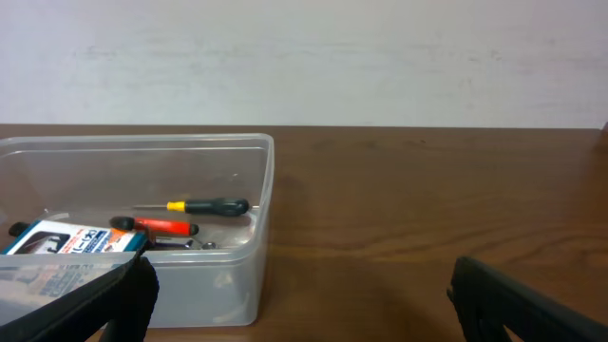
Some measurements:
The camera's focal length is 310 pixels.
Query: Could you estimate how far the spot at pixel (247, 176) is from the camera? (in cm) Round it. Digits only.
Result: 37
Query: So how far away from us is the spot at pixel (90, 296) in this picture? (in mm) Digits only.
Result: 70
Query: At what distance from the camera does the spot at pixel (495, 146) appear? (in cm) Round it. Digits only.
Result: 54
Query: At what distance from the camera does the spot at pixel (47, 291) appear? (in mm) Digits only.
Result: 240
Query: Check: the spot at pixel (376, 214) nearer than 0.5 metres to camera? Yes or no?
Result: yes
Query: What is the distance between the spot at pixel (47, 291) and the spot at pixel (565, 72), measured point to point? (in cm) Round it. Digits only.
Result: 78
